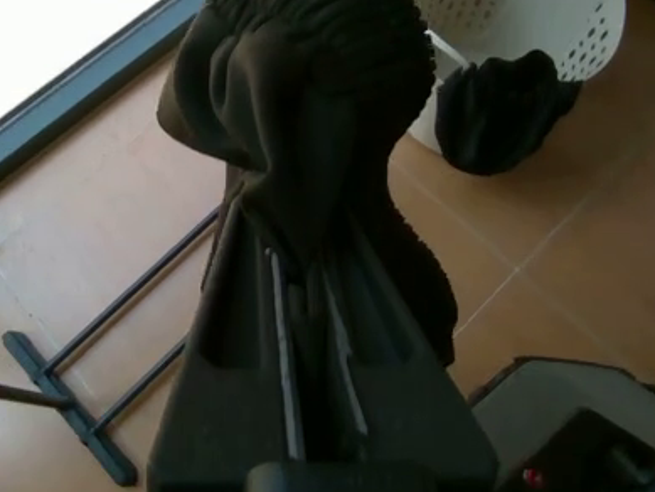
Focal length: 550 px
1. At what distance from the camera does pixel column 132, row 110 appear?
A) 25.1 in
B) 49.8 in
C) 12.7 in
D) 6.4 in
B) 49.8 in
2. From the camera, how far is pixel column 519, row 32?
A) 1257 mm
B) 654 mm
A) 1257 mm
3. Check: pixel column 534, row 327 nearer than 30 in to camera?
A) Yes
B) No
B) No
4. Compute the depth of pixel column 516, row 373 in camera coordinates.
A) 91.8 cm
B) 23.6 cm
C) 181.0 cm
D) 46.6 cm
A) 91.8 cm
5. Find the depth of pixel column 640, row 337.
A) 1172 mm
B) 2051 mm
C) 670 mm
A) 1172 mm
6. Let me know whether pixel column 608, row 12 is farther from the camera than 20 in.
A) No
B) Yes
B) Yes
